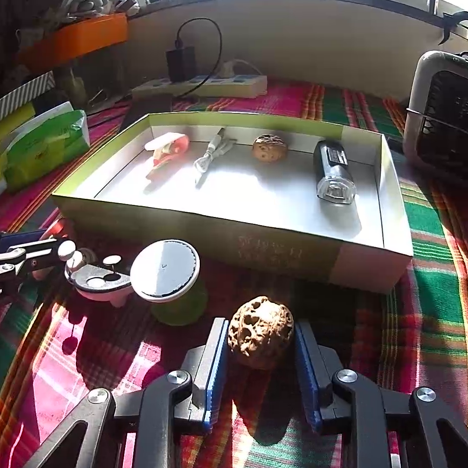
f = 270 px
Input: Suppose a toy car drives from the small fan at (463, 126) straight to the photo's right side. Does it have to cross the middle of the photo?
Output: no
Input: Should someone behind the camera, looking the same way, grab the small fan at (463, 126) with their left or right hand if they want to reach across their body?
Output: left
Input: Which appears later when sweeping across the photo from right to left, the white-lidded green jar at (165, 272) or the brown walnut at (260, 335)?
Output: the white-lidded green jar
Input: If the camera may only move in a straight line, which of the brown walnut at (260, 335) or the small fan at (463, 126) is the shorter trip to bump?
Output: the brown walnut
